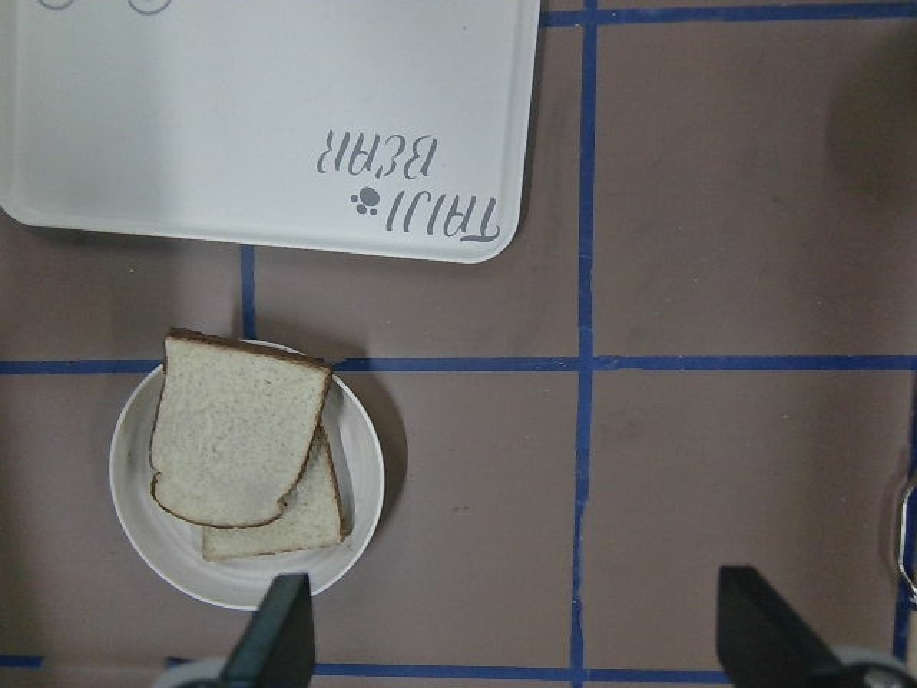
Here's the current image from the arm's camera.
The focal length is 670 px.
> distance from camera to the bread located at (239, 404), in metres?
It's roughly 0.441 m from the lens.
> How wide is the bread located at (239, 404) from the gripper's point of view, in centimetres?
I'd say 10.1 cm.
